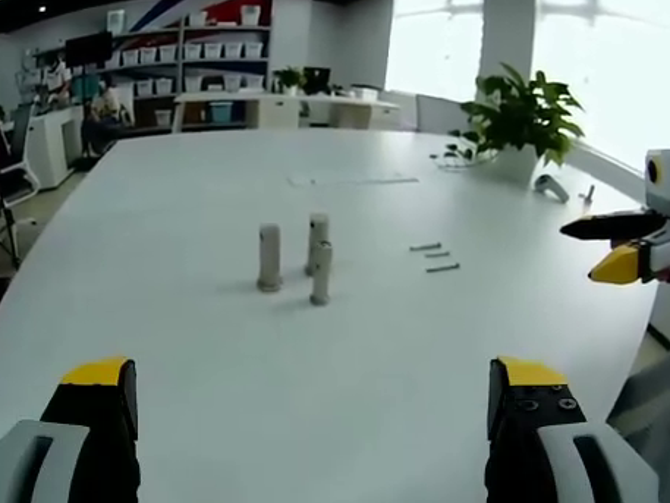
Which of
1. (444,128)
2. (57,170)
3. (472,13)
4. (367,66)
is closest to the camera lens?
(444,128)

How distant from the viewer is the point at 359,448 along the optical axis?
17.4cm

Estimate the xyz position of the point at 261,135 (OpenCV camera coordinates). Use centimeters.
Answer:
(-23.2, -37.2, 92.7)

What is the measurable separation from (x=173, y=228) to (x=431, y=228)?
1.241ft

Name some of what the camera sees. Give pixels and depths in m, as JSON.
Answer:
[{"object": "potted plant", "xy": [521, 119], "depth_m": 0.737}, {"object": "metal pins", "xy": [315, 263], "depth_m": 0.270}]

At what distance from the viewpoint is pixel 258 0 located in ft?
13.148

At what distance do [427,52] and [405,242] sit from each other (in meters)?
3.839

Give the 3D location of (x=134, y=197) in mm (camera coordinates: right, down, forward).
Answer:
(-340, -88, 441)

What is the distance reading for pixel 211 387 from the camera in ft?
0.643

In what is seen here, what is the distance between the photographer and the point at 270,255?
0.918 ft

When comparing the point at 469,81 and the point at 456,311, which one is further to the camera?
the point at 469,81

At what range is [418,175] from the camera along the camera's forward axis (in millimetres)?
710

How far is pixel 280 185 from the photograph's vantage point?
545 mm

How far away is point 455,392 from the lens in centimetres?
21.7

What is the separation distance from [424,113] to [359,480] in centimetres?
179.0

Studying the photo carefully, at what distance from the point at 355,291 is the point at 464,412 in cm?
16.4

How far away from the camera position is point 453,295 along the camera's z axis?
1.065 feet

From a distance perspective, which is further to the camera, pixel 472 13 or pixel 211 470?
pixel 472 13
